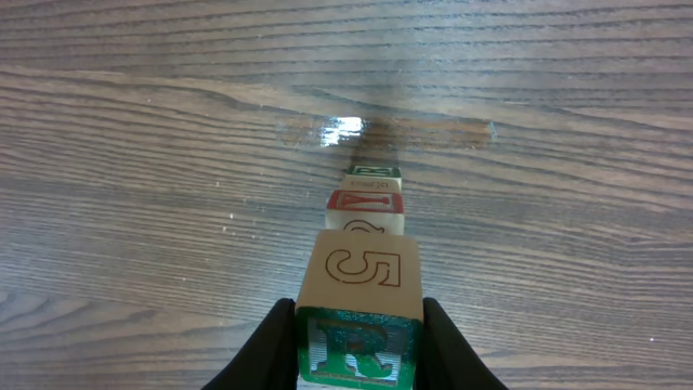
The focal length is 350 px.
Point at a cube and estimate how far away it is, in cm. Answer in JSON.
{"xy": [360, 304], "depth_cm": 8.2}
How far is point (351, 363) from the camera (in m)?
0.09
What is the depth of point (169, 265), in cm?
24.6
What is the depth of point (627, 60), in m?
0.19
